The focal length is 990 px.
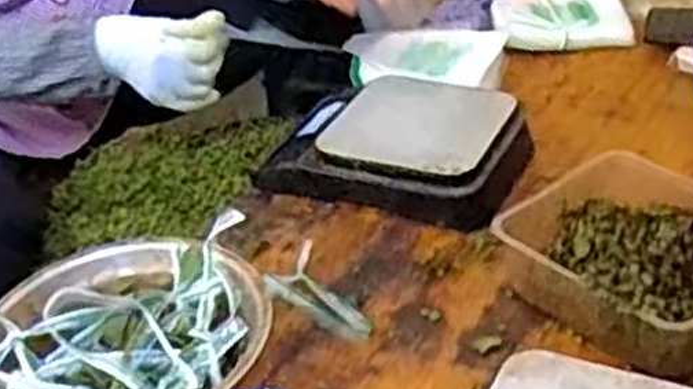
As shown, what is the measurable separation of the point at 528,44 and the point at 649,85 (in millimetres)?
135

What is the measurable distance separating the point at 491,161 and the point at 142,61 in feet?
1.16

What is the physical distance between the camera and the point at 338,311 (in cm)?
73.7

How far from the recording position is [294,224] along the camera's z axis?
2.749 feet

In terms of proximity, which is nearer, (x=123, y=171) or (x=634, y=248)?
(x=634, y=248)

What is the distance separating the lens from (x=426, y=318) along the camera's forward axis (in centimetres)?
72.9

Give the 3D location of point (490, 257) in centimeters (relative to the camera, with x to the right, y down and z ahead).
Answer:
(11.1, 4.9, 76.4)

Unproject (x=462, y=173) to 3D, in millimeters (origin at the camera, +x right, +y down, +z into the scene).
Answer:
(93, -17, 794)

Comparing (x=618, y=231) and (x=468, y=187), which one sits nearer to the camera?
(x=618, y=231)

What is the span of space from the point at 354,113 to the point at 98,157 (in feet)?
1.17

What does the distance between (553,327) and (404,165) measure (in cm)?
18.4

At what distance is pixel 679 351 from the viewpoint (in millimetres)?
639

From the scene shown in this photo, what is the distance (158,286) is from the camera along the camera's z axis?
0.75 metres

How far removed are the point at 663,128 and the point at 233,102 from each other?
0.59m

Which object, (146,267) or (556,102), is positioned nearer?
(146,267)

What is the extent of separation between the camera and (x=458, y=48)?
3.266 ft

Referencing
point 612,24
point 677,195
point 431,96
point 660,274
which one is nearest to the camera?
point 660,274

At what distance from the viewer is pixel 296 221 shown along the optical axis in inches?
33.13

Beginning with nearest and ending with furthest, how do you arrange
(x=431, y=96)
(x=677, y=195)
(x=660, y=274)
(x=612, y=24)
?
(x=660, y=274) < (x=677, y=195) < (x=431, y=96) < (x=612, y=24)

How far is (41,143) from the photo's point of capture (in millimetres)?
1123

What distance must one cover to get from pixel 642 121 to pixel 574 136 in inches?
2.78

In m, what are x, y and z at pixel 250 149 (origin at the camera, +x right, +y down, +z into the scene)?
(-0.106, -0.051, 1.113)

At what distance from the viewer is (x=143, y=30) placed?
946mm
